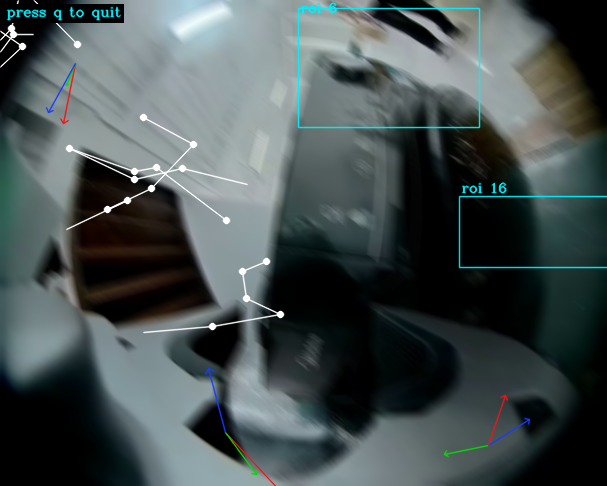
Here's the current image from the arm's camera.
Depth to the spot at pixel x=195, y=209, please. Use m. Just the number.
1.494
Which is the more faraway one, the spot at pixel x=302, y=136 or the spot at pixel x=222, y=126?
spot at pixel x=222, y=126
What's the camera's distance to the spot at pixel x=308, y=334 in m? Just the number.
0.092
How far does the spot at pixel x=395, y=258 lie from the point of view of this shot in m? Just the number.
0.099
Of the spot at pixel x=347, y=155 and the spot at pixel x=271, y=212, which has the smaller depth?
spot at pixel x=347, y=155
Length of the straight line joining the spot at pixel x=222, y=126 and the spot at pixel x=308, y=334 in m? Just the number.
3.254
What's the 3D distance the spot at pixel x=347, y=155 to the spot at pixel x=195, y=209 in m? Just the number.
1.968
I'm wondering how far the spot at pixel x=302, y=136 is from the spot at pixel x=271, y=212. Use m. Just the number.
1.501
